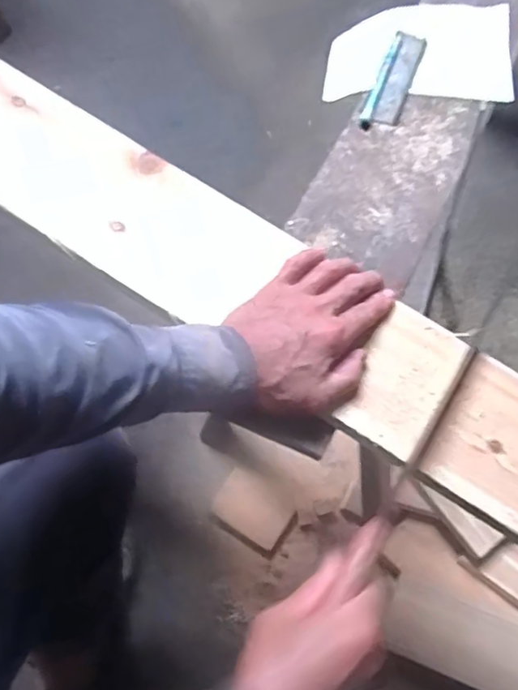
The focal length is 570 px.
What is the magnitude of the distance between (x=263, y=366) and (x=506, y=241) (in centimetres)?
93.8

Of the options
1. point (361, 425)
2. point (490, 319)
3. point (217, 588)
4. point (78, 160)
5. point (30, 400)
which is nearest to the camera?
point (30, 400)

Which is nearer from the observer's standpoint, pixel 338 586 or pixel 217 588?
pixel 338 586

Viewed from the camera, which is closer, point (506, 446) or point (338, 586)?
point (338, 586)

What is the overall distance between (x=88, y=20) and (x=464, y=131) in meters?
1.098

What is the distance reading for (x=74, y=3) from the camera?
142.7 centimetres

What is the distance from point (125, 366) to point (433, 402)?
255mm

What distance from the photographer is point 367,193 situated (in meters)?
0.600

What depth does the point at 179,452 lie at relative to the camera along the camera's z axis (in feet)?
3.098

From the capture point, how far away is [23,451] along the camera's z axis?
361 mm

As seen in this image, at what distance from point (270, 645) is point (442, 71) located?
62.8cm

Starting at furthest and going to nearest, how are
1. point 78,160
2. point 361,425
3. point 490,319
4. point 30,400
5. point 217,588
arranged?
point 490,319
point 217,588
point 78,160
point 361,425
point 30,400

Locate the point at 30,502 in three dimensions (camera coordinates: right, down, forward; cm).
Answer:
(-18.7, 13.1, 46.4)

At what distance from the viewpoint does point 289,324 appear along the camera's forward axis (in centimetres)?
45.1

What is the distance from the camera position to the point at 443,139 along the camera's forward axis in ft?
2.082

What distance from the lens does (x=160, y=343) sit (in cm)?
39.1

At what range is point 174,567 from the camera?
85.3 cm

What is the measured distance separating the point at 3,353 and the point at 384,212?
0.402 meters

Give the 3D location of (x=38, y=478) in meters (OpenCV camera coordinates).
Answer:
(-0.180, 0.112, 0.465)

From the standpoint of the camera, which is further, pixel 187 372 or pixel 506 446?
pixel 506 446

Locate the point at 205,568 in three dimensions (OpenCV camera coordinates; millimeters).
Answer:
(-83, 349, 853)

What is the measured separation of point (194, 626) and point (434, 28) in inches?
32.74

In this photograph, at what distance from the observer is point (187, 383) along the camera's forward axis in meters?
0.397
